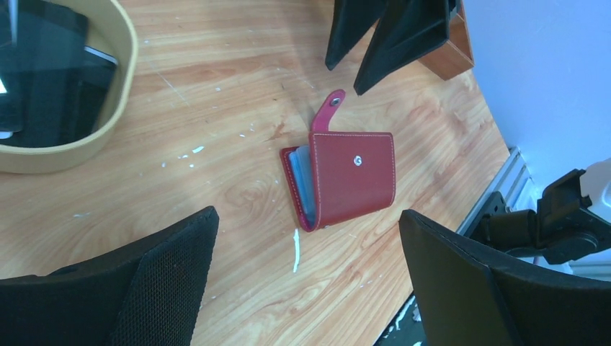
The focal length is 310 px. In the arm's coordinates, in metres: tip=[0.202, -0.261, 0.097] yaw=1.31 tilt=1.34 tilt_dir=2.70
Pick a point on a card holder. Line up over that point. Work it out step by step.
Card holder: at (351, 155)
Spot straight below the gripper: (232, 242)
Gap right in the picture ≈ 0.082 m
Gap up in the picture ≈ 0.080 m
Picture right, in the arm's axes = (cos(yaw), sin(yaw)) = (cos(1.31), sin(1.31)) = (0.258, 0.966)
Picture up, in the arm's axes = (-sin(yaw), cos(yaw)) = (-0.966, 0.258)
Move = gap right × picture right + gap up × picture up = 0.082 × (0.258, 0.966) + 0.080 × (-0.966, 0.258) = (-0.056, 0.100) m
Target = tip + move = (0.202, -0.261) + (-0.056, 0.100) = (0.146, -0.161) m
Distance to move = √((-0.056)² + 0.100²) = 0.115 m
Lined up to begin with (within 0.02 m)? 0.115 ≥ 0.02, so no
